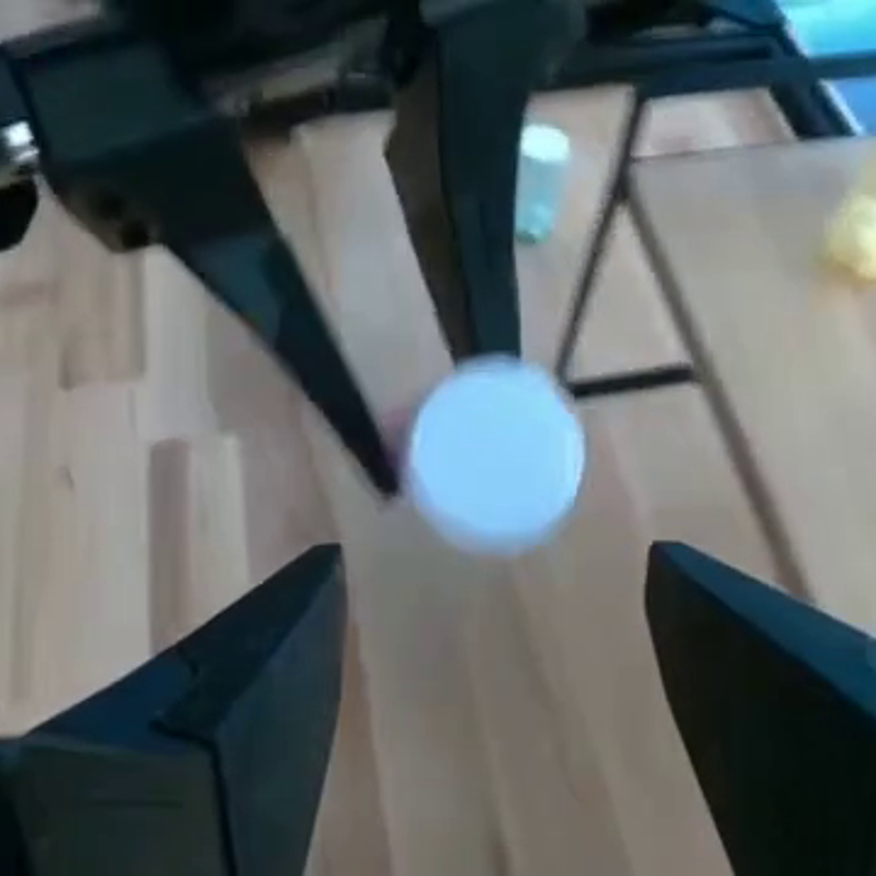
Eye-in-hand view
1. My fingers need to get to the white cap at column 497, row 439. Left or right, up or down, forward or back, by how much each?
0.1 in to the left, 0.8 in up, 0.0 in back
